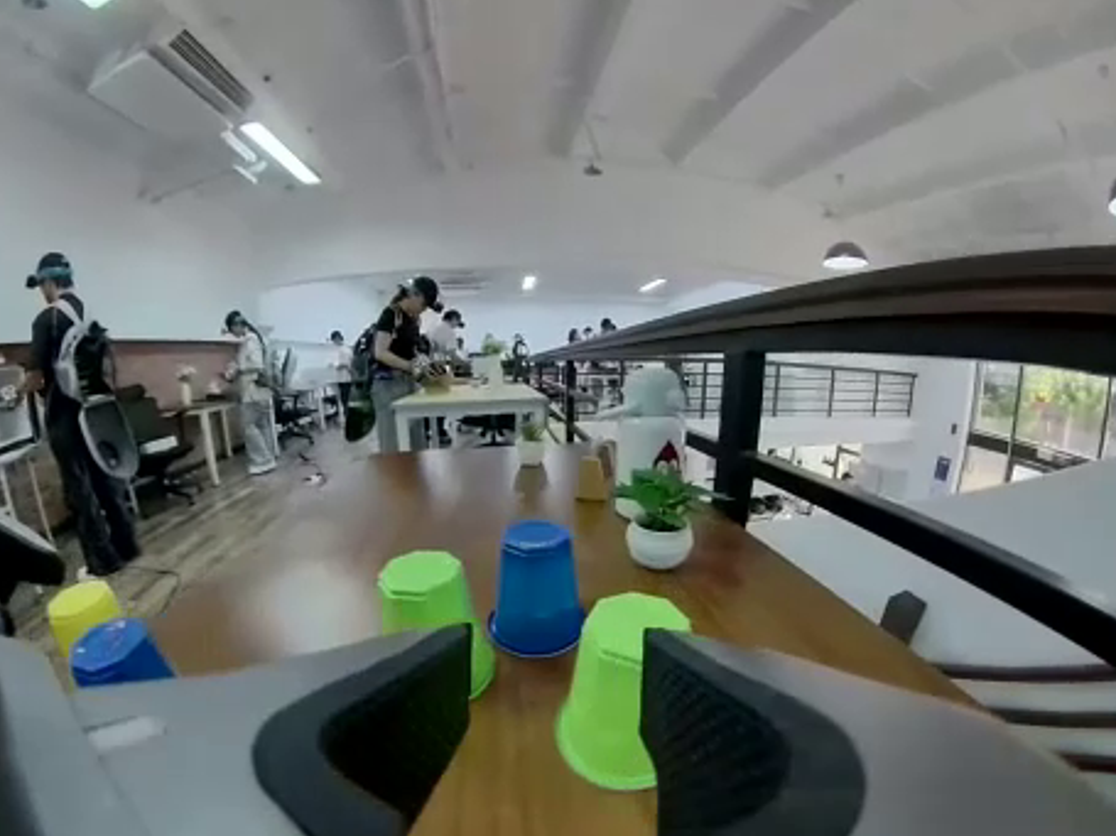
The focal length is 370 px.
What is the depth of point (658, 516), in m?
0.331
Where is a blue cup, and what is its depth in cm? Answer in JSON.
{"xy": [540, 616], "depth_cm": 23.4}
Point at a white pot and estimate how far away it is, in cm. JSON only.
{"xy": [661, 550], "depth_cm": 32.2}
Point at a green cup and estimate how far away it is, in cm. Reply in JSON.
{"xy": [599, 719], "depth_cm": 14.7}
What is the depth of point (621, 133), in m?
3.232
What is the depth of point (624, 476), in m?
0.444
